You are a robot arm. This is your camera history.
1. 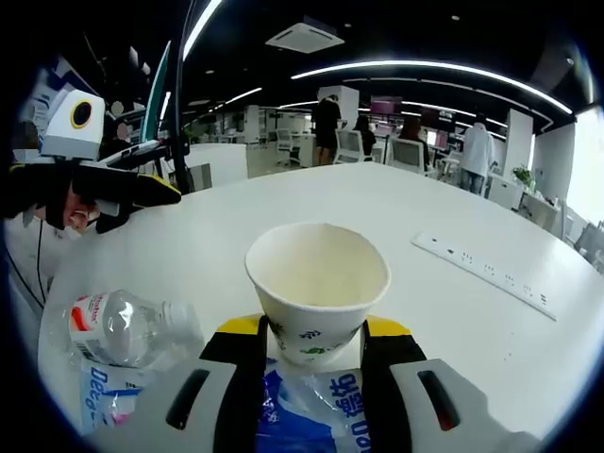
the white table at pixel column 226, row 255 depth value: 22.4 centimetres.
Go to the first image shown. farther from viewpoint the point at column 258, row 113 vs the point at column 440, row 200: The point at column 258, row 113.
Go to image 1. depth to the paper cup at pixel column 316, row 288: 12.5 centimetres.
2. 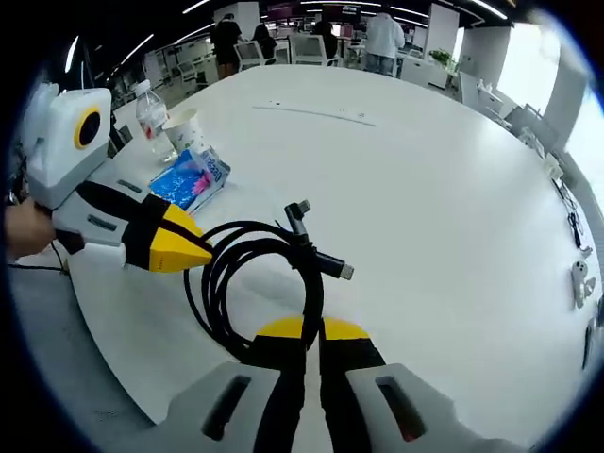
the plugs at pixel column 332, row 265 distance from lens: 12.3 centimetres.
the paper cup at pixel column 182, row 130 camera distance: 23.7 centimetres.
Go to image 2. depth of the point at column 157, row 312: 15.5 centimetres.
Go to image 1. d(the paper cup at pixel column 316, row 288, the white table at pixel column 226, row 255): 14.5 centimetres.
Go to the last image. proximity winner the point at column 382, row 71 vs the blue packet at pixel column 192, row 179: The blue packet at pixel column 192, row 179.
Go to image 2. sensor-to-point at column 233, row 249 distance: 14.2 centimetres.
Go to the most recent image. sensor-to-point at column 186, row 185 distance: 23.5 centimetres.
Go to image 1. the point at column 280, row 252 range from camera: 11.6 centimetres.
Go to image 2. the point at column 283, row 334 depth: 8.1 centimetres.
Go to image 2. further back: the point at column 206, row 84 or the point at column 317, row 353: The point at column 206, row 84.
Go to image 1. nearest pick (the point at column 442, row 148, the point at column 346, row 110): The point at column 442, row 148.
